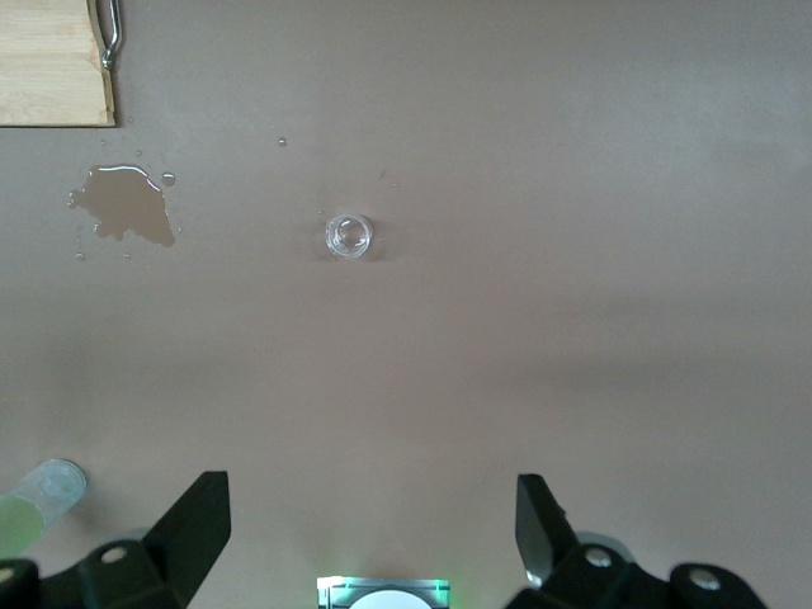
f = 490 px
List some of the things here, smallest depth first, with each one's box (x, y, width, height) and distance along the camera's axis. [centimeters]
1. wooden board: [0, 0, 114, 127], 54.6 cm
2. clear glass object: [326, 214, 47, 45], 60.6 cm
3. clear glass object: [0, 459, 86, 99], 64.0 cm

